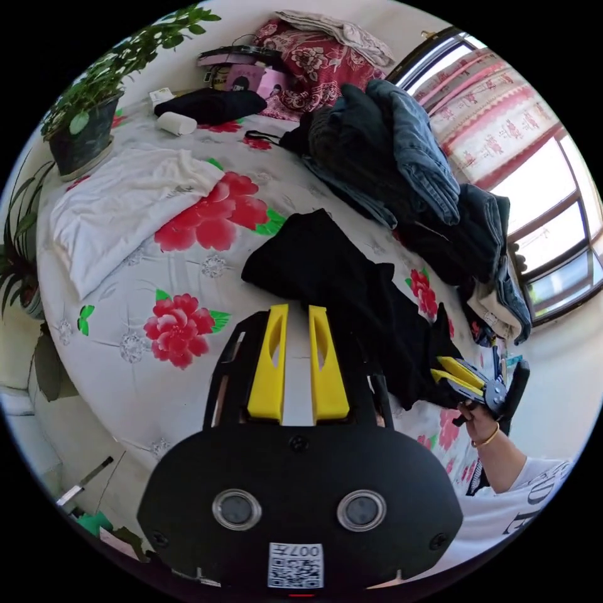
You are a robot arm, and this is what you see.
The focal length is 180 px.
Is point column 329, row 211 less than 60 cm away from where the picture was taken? yes
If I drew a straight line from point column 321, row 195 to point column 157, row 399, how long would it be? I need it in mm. 519 mm
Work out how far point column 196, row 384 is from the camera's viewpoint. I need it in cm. 18.2 cm
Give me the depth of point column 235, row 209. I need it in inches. 11.0 in
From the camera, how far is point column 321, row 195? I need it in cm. 40.3 cm
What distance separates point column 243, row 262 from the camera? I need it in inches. 10.2 in
